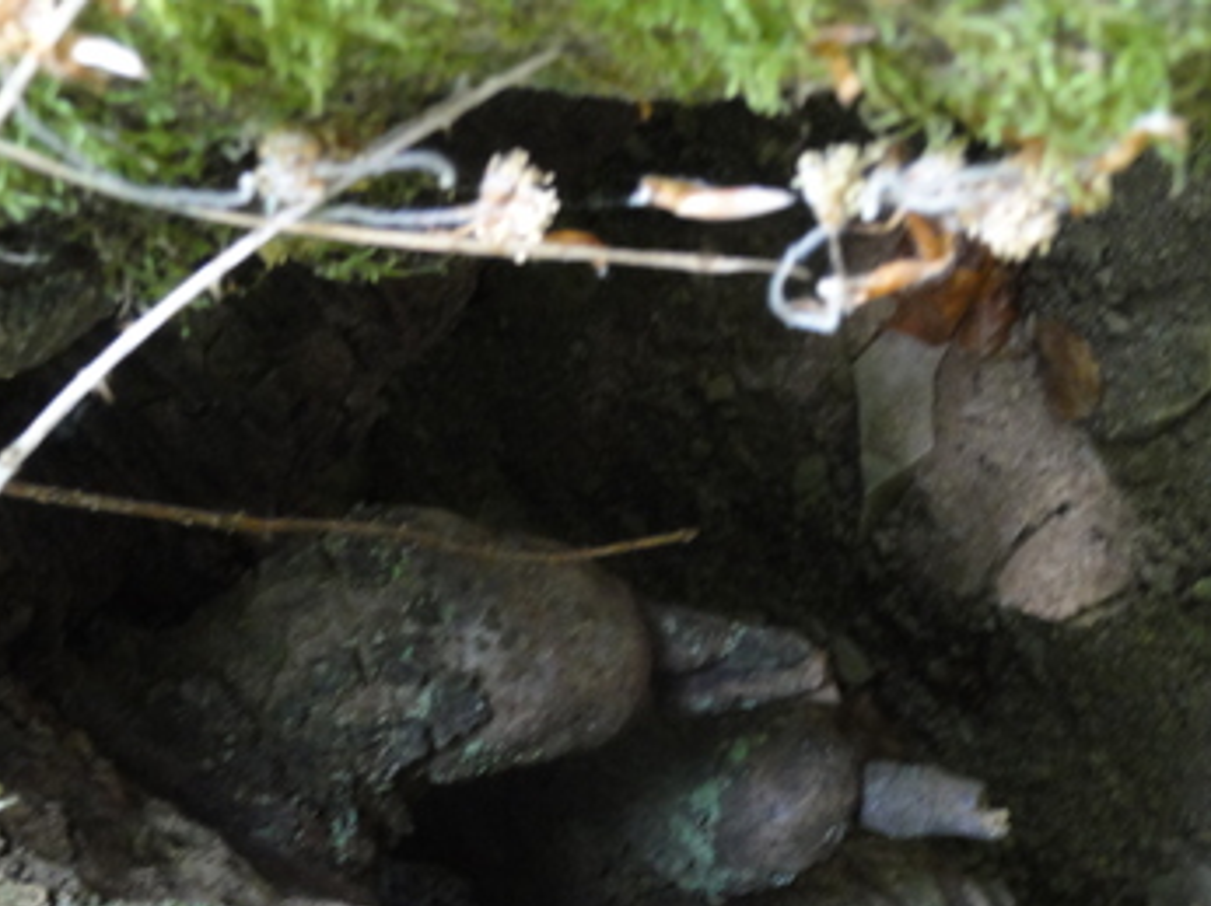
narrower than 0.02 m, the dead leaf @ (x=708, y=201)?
Yep.
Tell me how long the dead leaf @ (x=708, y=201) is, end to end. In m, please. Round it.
About 0.03 m.
